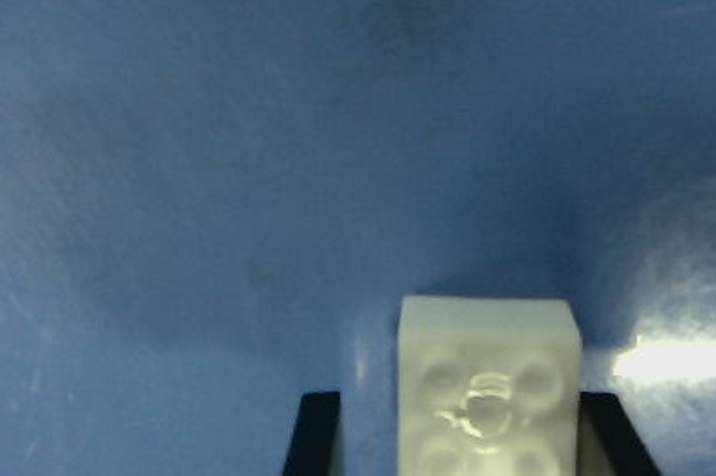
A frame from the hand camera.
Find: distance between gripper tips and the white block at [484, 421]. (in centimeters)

About 1.7 cm.

